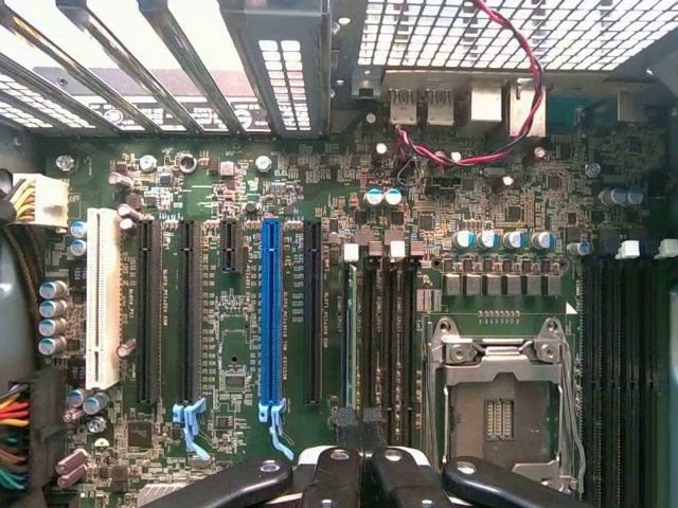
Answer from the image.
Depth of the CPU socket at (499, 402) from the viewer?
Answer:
About 21.4 centimeters.
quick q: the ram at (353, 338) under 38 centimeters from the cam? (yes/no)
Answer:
Yes.
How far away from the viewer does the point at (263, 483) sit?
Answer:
About 8.0 centimeters.
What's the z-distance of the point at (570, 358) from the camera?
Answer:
About 21.5 centimeters.
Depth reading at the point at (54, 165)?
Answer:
About 21.2 centimeters.
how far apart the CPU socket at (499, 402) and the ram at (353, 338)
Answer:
About 8.4 centimeters.
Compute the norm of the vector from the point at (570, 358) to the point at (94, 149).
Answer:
About 26.9 centimeters.
